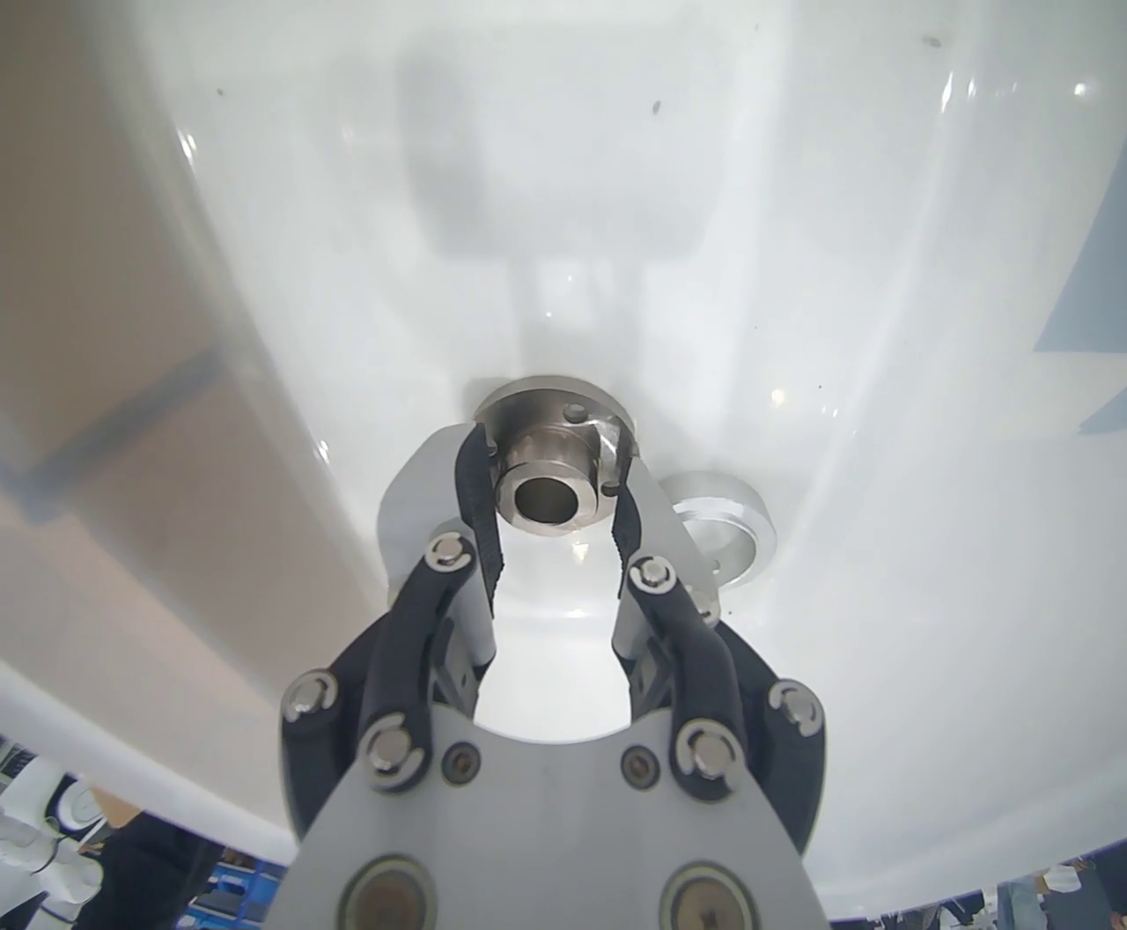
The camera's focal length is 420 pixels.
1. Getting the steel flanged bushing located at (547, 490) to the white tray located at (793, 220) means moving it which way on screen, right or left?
right
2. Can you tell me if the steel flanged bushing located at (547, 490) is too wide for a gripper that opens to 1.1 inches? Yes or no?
yes
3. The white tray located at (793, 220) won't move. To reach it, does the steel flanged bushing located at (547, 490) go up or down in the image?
up
